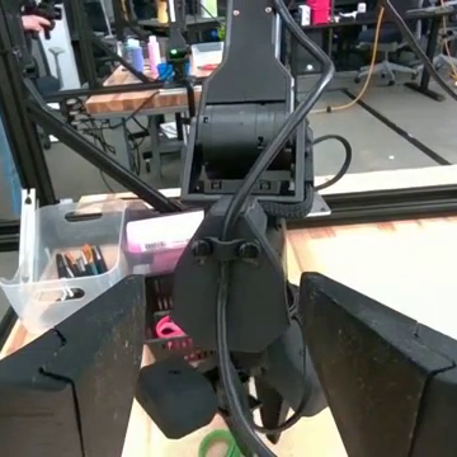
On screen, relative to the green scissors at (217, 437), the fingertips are higher.
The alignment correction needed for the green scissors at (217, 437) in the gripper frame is 12 millimetres to the right and 250 millimetres down.
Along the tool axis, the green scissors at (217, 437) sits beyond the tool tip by 181 millimetres.
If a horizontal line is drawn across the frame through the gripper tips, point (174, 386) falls below it.
